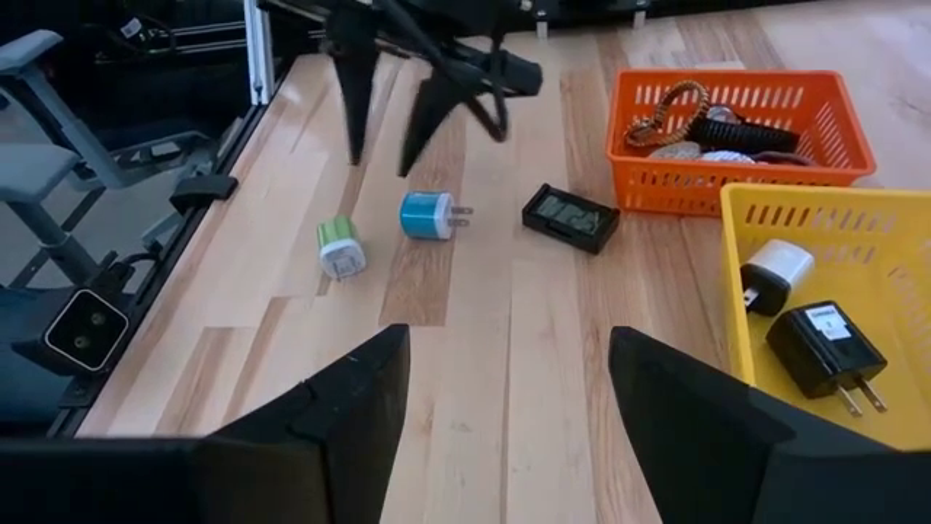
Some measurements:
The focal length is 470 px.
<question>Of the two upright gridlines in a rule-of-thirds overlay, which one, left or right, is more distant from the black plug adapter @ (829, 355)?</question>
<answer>left</answer>
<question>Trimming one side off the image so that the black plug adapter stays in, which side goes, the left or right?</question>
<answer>left</answer>
